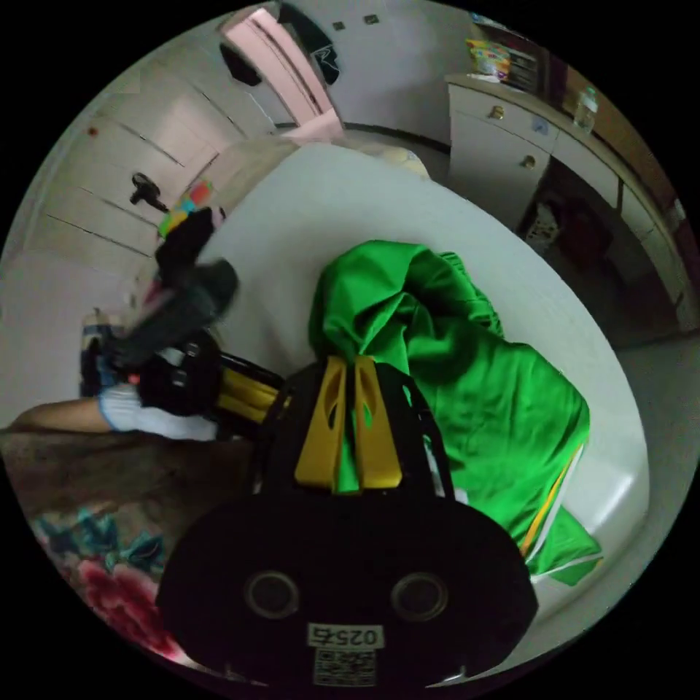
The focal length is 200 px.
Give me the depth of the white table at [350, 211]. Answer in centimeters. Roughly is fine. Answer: Estimated at 25 centimeters.
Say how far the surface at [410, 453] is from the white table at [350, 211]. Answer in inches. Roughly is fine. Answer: I'd say 12 inches.
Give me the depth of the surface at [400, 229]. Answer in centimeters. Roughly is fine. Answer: 23 centimeters.
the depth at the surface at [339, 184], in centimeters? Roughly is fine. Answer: I'd say 27 centimeters.
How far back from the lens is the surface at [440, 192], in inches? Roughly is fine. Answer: It's 8 inches away.
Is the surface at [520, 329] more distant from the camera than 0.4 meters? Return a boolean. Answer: false
